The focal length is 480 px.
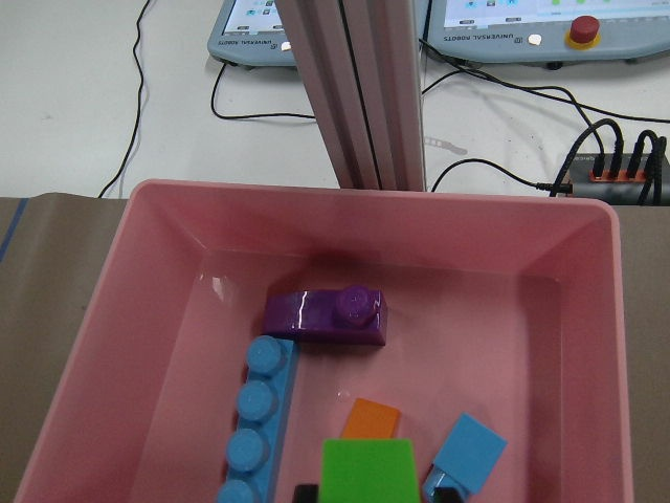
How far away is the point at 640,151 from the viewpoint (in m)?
0.448

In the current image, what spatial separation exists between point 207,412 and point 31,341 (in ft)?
0.642

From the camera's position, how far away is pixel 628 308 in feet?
1.148

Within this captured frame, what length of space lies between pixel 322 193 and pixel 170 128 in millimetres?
431

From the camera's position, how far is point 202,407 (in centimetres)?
38.2

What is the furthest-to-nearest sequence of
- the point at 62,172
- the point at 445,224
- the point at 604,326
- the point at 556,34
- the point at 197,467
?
the point at 62,172 → the point at 556,34 → the point at 197,467 → the point at 445,224 → the point at 604,326

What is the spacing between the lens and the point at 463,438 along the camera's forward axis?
0.306 metres

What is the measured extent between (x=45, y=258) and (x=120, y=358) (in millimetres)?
199

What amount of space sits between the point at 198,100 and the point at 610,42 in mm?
521

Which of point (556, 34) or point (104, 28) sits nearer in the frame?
point (556, 34)

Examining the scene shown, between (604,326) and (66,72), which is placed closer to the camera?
(604,326)

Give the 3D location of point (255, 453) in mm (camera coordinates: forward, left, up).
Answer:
(325, 54, -136)

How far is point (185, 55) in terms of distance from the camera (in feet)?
2.386

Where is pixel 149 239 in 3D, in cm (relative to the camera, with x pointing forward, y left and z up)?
(37.2, 14.4, 0.8)

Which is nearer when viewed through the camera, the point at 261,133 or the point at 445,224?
the point at 445,224

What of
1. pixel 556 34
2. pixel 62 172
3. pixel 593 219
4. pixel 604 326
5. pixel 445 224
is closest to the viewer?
pixel 604 326

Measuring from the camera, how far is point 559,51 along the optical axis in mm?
547

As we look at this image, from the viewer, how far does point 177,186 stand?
0.352 meters

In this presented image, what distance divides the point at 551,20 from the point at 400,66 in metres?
0.435

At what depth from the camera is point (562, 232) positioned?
0.311 metres

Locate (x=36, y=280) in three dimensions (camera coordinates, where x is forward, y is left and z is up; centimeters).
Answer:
(47.2, 29.3, -3.0)

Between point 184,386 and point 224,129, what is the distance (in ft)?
1.231

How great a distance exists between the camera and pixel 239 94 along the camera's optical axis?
0.670m
